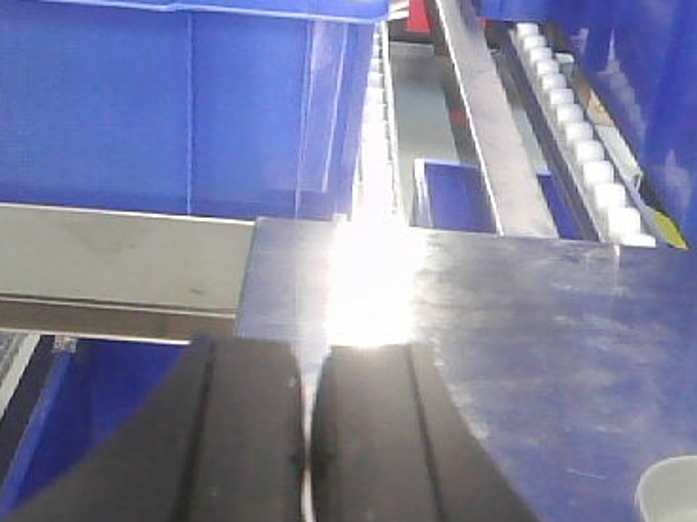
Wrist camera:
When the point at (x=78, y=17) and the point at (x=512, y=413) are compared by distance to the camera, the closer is the point at (x=512, y=413).
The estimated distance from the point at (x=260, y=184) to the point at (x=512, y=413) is 22.8 centimeters.
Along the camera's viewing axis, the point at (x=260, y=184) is 56.9 centimeters out.
